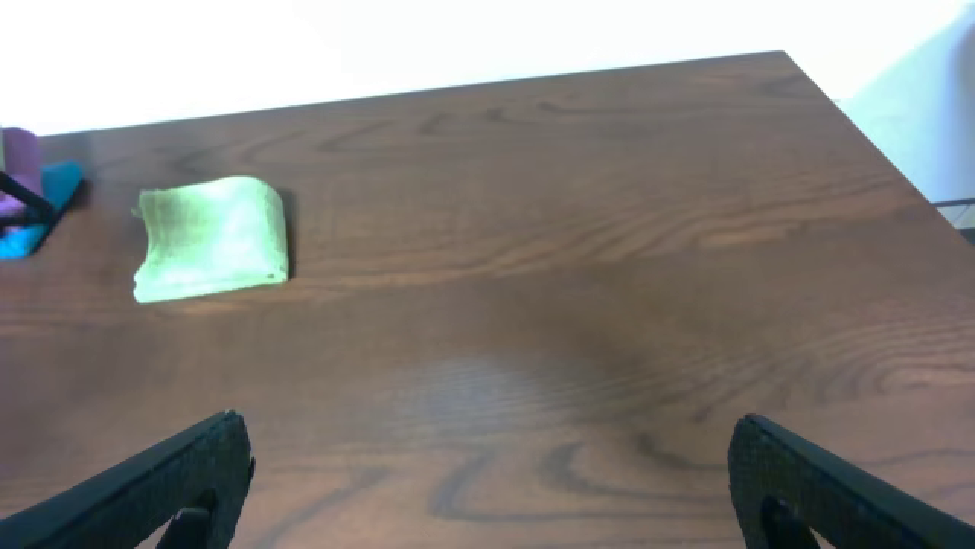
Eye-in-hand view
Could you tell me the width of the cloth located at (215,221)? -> 0.139 metres or so.
